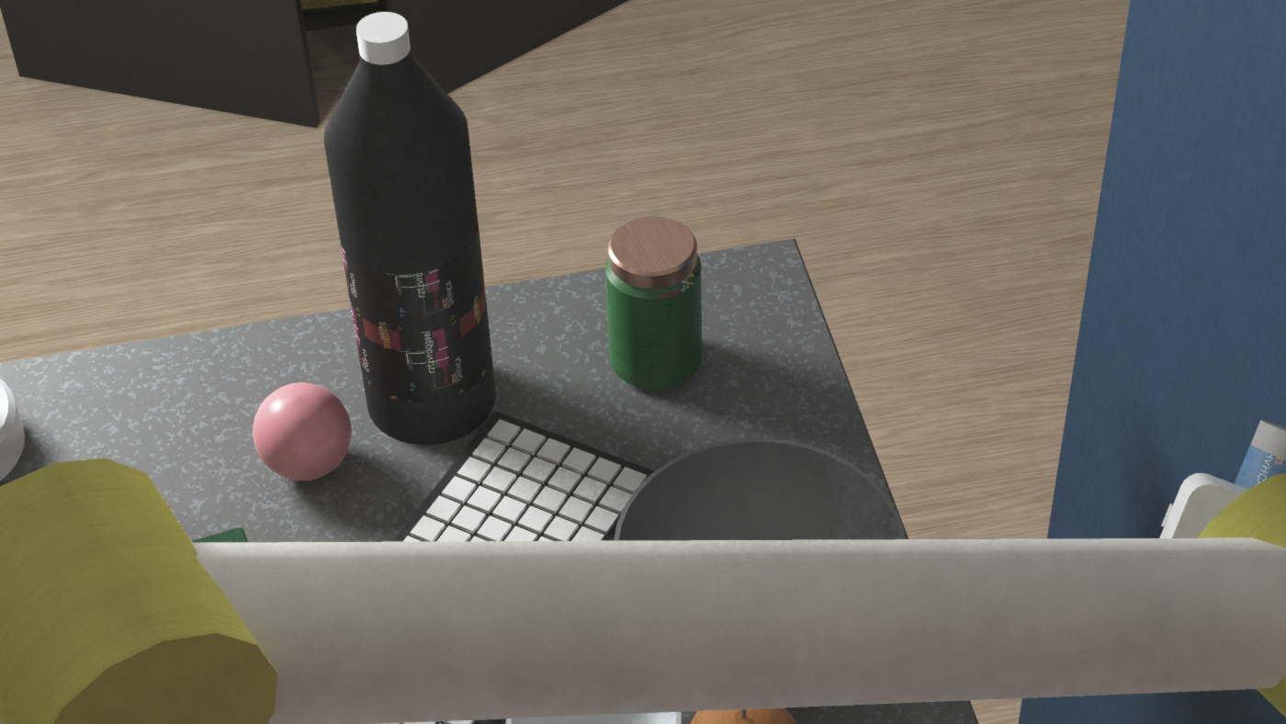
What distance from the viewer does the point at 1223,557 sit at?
982 millimetres

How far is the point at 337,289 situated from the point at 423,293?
4.616 ft

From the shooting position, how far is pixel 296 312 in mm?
2756

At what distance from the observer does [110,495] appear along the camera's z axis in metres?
0.796

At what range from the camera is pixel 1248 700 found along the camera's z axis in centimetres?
154.5

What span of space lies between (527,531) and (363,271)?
19.4 cm

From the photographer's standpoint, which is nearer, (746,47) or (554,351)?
(554,351)

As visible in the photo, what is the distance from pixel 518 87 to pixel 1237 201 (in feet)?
5.737

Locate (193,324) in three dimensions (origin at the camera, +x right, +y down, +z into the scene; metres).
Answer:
(-0.552, -0.046, 2.746)

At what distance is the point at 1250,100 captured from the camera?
54.35 inches

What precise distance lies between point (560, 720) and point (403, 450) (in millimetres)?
252

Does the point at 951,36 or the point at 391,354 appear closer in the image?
the point at 391,354

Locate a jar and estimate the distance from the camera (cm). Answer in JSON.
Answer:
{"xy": [654, 303], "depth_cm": 146.1}

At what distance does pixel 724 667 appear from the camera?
0.867 metres

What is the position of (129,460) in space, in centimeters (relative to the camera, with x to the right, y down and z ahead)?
(-34.2, 6.6, 149.2)

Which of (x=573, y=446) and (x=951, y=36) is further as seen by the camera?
(x=951, y=36)

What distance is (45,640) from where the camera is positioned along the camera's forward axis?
0.751 m

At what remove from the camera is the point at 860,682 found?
897 mm
